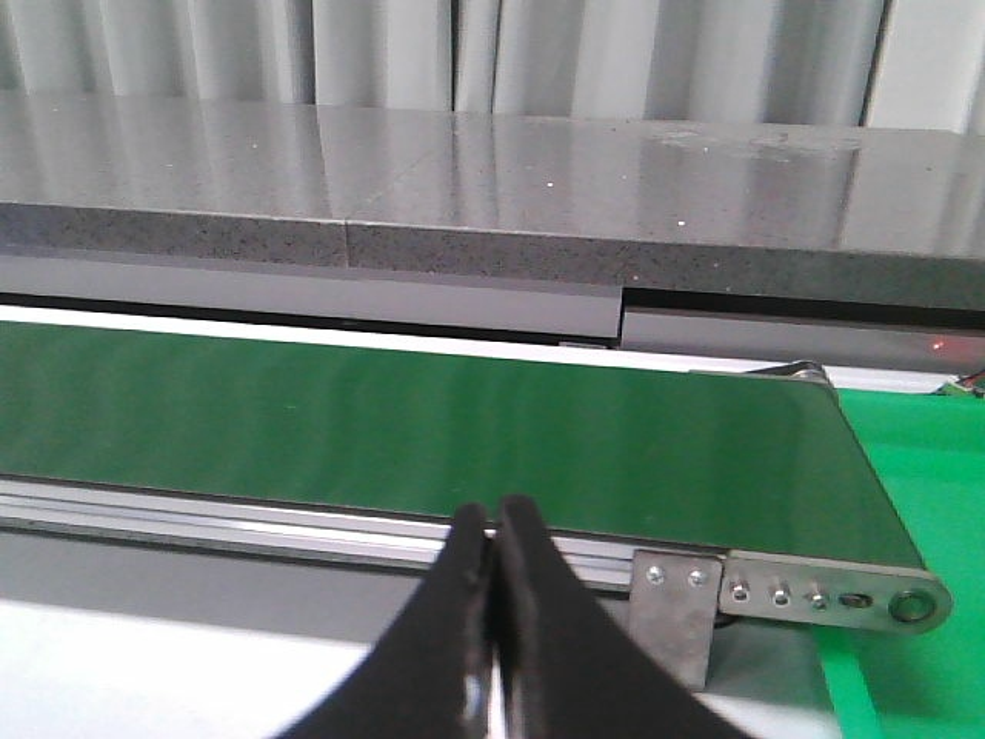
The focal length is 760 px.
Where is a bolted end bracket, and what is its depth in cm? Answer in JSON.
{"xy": [833, 591], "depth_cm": 28.6}
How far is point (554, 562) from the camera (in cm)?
9.2
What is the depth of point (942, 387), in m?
0.544
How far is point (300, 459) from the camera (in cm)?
34.4
